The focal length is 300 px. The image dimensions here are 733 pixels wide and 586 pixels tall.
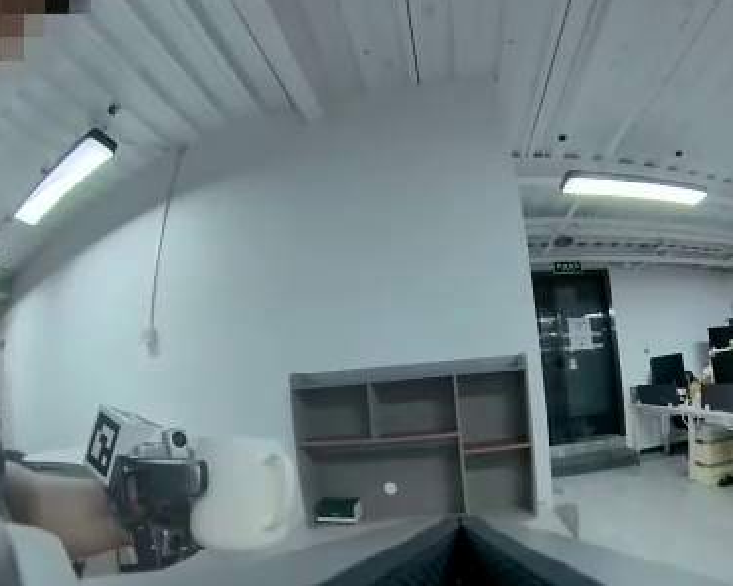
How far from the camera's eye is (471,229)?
1265 millimetres

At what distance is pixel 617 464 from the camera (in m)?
2.37

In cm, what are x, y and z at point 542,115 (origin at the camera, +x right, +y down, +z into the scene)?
(106.3, -126.5, 171.7)

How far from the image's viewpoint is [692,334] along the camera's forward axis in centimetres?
273.0

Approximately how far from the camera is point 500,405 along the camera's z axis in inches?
38.97

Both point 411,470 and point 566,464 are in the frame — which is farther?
point 566,464

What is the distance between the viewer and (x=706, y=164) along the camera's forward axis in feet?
5.01

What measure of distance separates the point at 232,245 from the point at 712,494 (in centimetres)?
410.2

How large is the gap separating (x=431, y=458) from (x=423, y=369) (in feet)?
1.16

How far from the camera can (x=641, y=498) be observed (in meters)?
1.47

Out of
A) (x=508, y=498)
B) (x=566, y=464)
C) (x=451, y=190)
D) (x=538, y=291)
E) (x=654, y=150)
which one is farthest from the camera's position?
(x=538, y=291)

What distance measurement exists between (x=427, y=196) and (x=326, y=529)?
1.47m

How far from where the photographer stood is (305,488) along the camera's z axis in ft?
3.42

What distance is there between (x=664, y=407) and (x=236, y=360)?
400.5 centimetres

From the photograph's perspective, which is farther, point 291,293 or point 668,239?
point 668,239

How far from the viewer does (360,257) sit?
138.6 cm

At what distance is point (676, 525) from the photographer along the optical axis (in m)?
0.91

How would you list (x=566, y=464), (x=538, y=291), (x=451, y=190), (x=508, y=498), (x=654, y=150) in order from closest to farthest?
(x=508, y=498), (x=451, y=190), (x=654, y=150), (x=566, y=464), (x=538, y=291)

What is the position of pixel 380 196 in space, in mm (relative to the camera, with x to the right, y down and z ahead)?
(53, -456, 1451)

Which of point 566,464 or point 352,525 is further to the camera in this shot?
point 566,464

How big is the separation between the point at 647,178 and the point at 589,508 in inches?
108.04

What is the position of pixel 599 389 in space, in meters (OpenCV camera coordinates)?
(3.104, 1.195, 3.051)

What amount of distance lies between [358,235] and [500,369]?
867 mm
